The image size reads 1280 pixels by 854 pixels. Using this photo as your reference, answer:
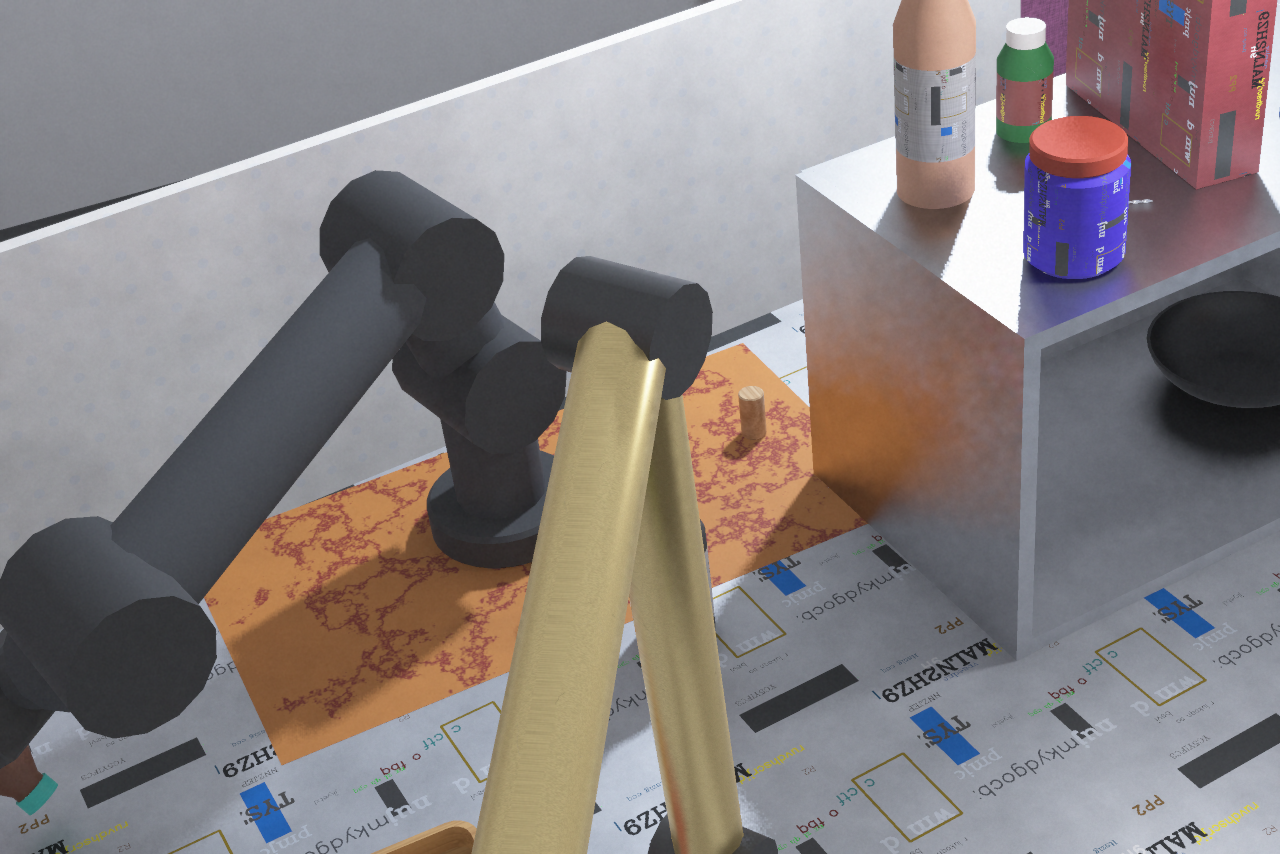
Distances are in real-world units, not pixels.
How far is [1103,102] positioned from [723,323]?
33.54 inches

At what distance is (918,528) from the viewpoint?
150.2 cm

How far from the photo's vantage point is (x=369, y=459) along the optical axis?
2.114 m

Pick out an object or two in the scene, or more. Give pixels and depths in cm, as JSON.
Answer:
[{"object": "cylinder", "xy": [752, 412], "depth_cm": 167.5}, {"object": "bowl", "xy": [1221, 347], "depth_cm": 170.3}]

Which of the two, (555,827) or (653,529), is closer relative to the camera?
(555,827)

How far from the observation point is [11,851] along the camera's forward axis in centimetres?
138.3

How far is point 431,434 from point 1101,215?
1.045 meters

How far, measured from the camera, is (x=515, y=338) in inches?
58.42

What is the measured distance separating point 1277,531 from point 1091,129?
434mm

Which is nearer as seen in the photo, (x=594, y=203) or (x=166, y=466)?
(x=166, y=466)

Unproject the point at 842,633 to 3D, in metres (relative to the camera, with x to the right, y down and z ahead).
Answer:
(0.162, 0.165, 1.479)

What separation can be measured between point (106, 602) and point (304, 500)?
968 mm

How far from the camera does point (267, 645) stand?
153.8cm

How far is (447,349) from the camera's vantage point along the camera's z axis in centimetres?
146.7

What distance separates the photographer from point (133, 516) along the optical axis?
1205 mm

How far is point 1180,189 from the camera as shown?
4.563 ft

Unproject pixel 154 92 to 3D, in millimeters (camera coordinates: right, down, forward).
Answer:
(-1076, -741, 4097)

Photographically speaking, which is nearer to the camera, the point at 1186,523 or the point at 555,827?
the point at 555,827
